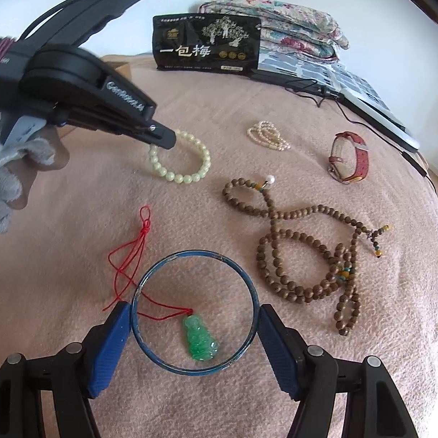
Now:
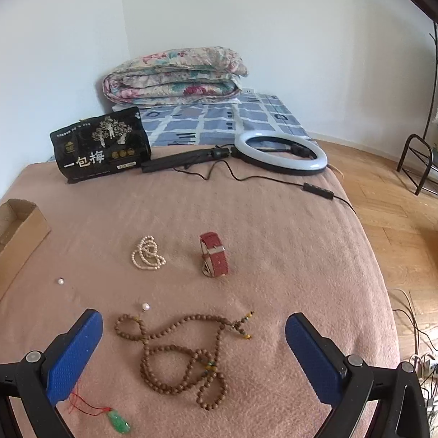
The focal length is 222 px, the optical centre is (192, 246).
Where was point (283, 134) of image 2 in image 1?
[380, 109]
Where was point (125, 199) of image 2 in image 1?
[233, 90]
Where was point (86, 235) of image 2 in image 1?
[184, 104]
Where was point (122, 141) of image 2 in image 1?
[235, 44]
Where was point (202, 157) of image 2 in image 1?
[312, 89]
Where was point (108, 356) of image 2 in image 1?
[205, 226]
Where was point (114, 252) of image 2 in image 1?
[223, 122]
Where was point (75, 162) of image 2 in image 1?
[175, 49]
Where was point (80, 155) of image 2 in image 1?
[183, 44]
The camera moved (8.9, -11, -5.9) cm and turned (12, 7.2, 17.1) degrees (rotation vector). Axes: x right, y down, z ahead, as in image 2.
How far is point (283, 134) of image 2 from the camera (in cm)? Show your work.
In image 1: (380, 109)
Lens distortion: too large to triangulate
Depth by eye ≈ 57.2 cm
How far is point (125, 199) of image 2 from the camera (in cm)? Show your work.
In image 1: (233, 90)
Lens distortion: too large to triangulate
Depth by eye ≈ 42.0 cm
